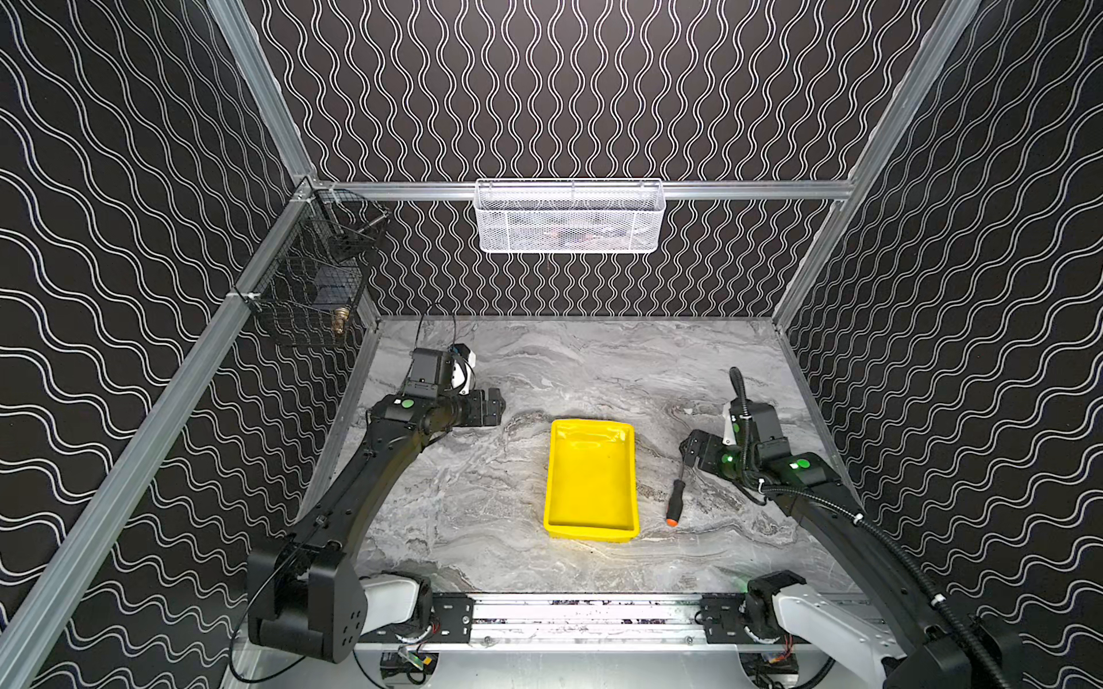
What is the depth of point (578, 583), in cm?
80.1
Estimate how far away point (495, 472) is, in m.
0.941
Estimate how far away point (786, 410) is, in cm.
104.2
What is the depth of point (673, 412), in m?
1.038
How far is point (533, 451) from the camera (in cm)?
97.1
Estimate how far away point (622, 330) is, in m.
1.207
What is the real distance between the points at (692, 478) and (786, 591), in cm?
30.6
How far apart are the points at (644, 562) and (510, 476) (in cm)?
32.1
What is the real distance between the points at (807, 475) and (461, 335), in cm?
89.5
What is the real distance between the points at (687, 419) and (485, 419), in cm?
52.4
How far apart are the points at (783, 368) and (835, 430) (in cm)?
18.9
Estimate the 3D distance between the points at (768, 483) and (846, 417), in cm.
56.6
